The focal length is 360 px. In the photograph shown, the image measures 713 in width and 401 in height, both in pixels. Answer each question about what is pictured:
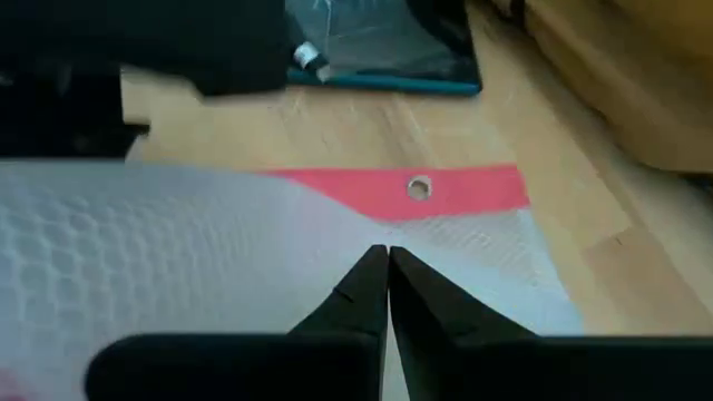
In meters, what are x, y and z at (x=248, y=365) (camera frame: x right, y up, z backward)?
(-0.010, -0.016, -0.034)

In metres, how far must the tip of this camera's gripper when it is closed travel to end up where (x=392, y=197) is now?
0.073

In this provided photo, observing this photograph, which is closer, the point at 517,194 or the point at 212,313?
the point at 212,313

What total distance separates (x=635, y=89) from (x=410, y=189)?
0.137 meters

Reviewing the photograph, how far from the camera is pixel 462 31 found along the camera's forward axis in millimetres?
225

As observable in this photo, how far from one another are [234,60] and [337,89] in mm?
129

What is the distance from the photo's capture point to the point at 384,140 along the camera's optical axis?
191 mm

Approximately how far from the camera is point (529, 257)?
17.8 centimetres

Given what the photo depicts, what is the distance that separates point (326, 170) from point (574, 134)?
15.1 cm

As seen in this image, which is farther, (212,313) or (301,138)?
(301,138)

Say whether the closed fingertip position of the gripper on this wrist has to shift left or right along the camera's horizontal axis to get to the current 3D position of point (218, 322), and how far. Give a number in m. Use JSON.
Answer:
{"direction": "left", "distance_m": 0.062}

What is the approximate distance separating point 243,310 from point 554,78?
22.7 centimetres

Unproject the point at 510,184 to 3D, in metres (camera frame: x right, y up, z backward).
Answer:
(0.084, 0.008, -0.193)

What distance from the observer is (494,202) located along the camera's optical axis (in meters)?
0.187

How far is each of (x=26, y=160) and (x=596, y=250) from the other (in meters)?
0.240

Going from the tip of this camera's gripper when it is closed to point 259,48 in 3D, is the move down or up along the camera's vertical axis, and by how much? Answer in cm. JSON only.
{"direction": "up", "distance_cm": 5.1}

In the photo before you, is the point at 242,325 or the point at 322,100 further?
the point at 322,100

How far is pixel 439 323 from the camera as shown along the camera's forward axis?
6.2cm

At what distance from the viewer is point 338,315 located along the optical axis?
6.4 cm

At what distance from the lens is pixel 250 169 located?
17.3 cm

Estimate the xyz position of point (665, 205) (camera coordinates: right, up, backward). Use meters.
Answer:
(0.178, -0.004, -0.204)

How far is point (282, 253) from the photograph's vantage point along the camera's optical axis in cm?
15.3

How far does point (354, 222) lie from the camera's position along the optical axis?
0.169m

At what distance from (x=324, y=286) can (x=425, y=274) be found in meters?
0.077

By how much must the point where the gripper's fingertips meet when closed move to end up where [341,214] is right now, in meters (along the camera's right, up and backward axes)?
(-0.017, 0.011, -0.060)
